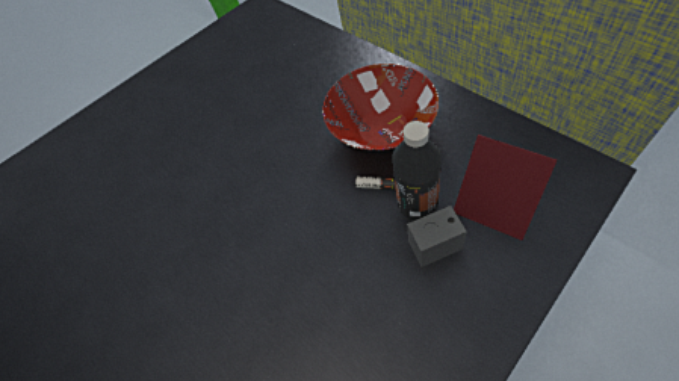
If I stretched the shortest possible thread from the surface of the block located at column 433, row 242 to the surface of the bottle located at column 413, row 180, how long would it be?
2.2 centimetres
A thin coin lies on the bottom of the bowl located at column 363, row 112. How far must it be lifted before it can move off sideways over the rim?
6.1 centimetres
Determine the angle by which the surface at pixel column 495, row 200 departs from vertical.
35 degrees
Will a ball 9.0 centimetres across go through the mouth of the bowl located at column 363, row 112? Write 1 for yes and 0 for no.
1
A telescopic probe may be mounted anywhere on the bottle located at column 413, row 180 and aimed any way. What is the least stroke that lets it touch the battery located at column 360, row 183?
0.8 centimetres
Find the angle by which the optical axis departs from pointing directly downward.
33 degrees
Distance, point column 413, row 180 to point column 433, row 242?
8.6 centimetres
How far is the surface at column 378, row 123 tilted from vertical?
90 degrees
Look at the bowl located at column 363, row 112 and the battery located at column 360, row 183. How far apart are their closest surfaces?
4.4 centimetres
